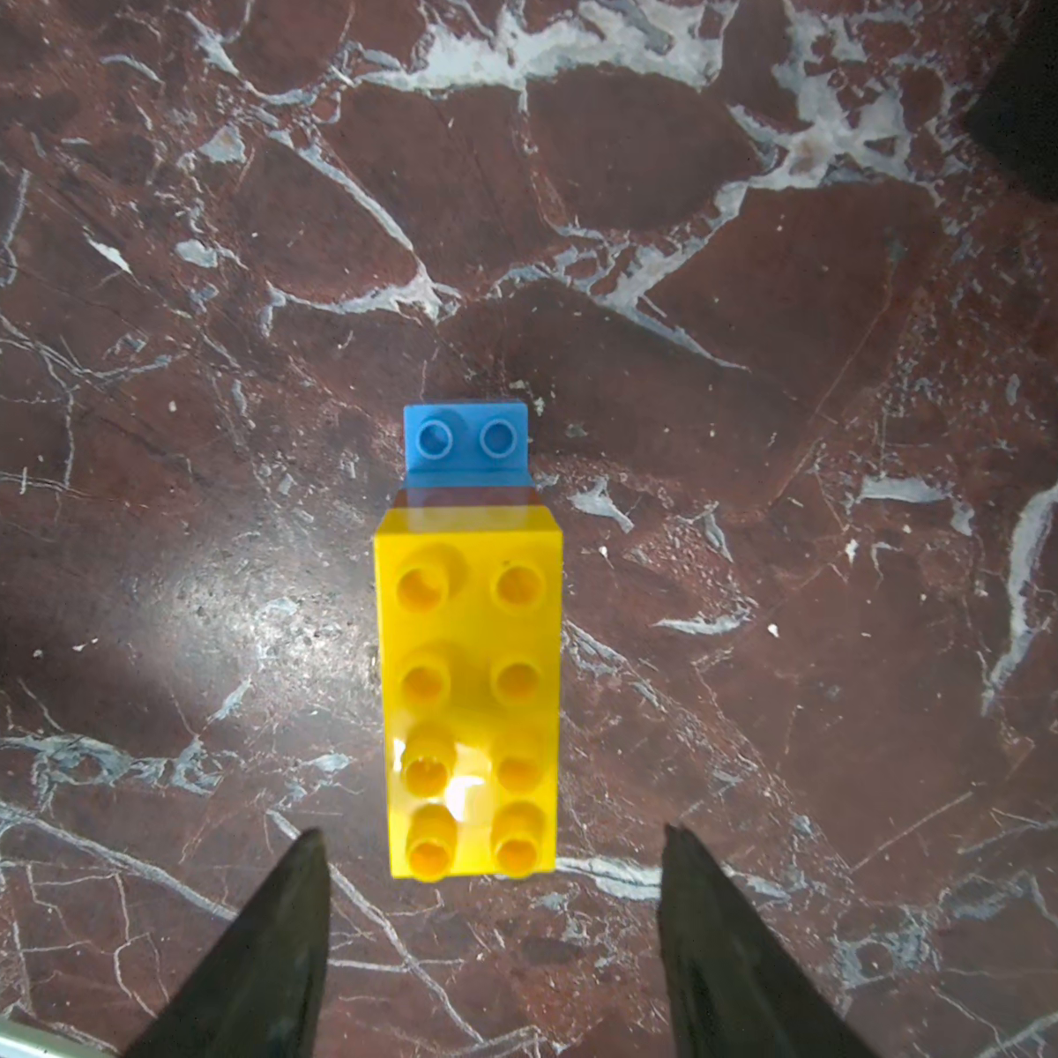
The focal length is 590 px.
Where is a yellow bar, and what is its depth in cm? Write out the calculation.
Pixel: (473, 698)
Edge pixels: (383, 694), (558, 691)
Size in pixels = sqrt((558 - 383)**2 + (694 - 691)**2) = 175 px
Physical size ~ 3.1 cm
Distance from the camera = focal length * physical size / size in pixels = 590 * 3.1 / 175 = 10.5 cm
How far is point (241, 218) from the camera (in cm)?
19.2
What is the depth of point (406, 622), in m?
0.101
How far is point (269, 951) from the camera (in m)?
0.070
